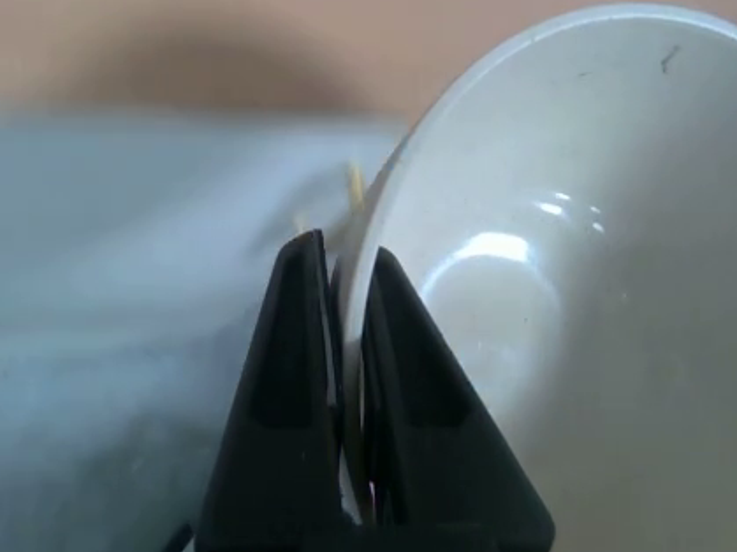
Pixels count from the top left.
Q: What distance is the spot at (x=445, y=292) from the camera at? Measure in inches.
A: 6 inches
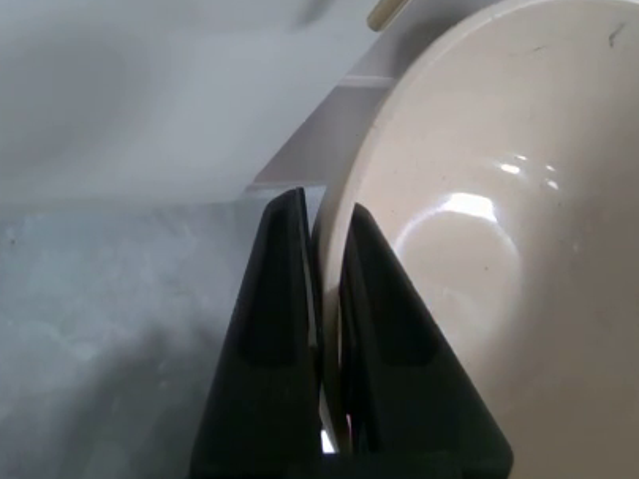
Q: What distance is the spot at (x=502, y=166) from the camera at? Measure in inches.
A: 6 inches
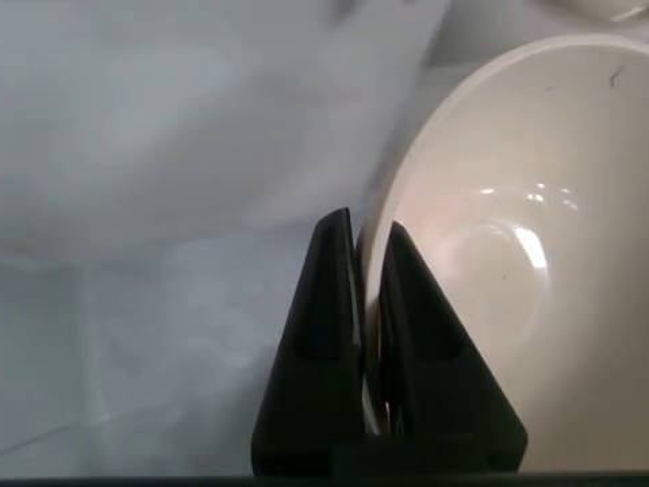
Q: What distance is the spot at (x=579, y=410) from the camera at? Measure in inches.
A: 6 inches
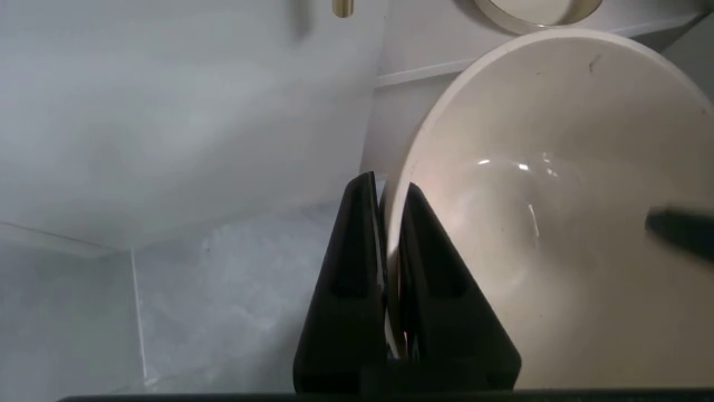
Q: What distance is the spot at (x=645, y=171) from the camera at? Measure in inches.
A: 6 inches
